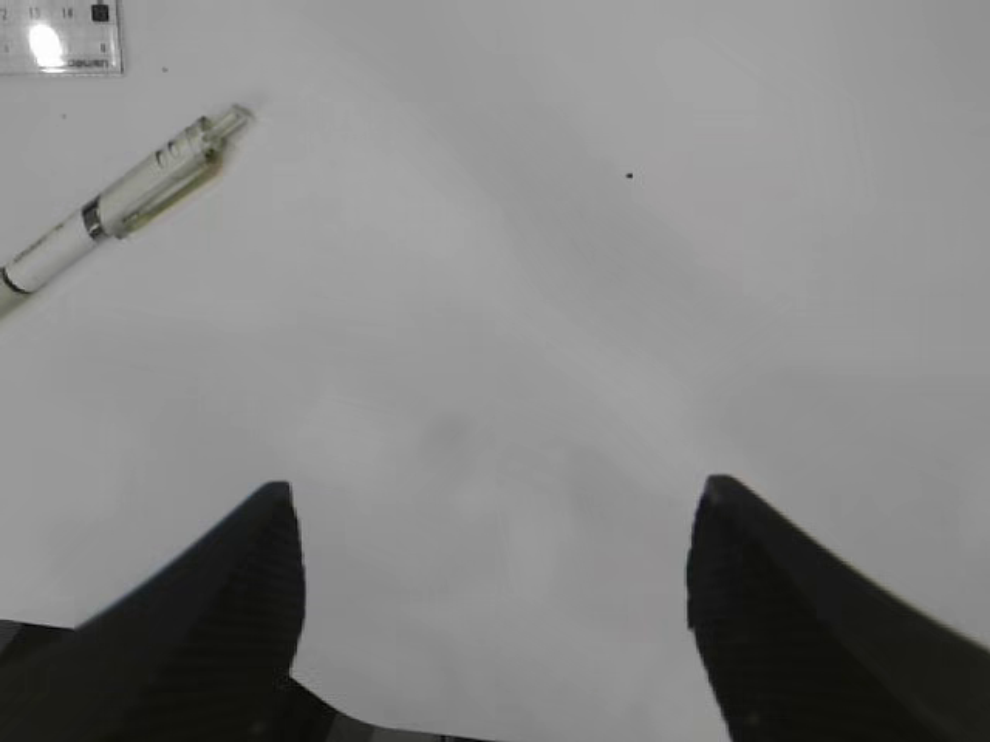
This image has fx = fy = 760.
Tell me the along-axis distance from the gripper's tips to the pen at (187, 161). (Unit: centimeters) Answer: 14.6 centimeters
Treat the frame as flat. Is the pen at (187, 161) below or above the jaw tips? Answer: above
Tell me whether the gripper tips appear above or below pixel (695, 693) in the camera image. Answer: above
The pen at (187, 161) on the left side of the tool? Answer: yes
